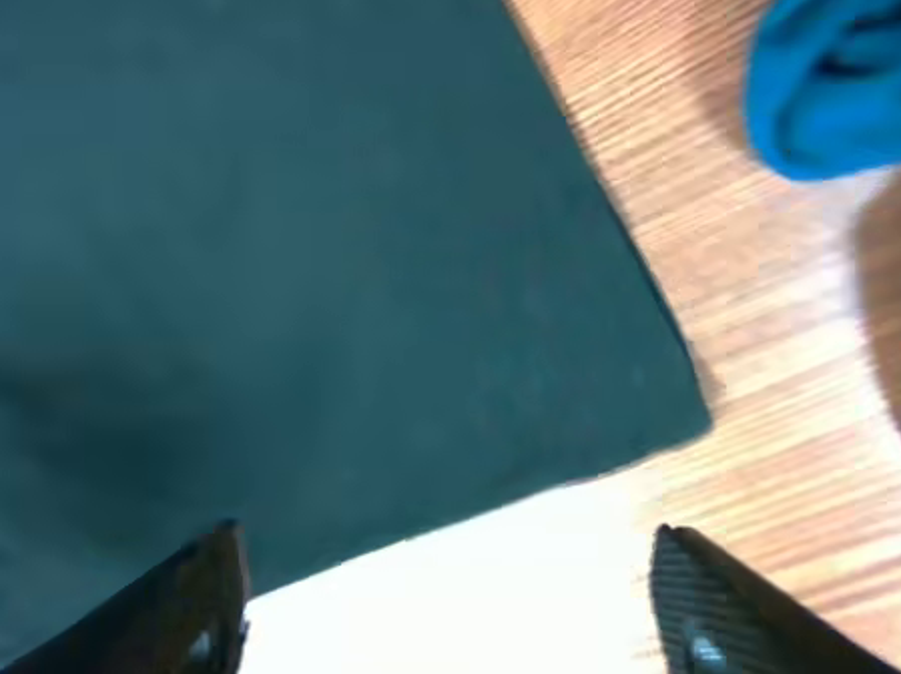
Query: Does reaching the dark garment at column 239, row 283 mean moving the hand left or right?
Result: left
